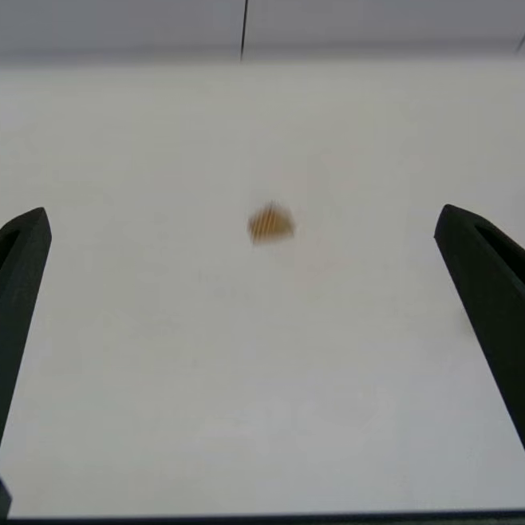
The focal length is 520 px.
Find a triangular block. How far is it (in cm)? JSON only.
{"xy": [271, 223], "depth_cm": 54.6}
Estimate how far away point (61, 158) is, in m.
0.591
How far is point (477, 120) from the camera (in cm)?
64.3
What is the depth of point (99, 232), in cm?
53.8
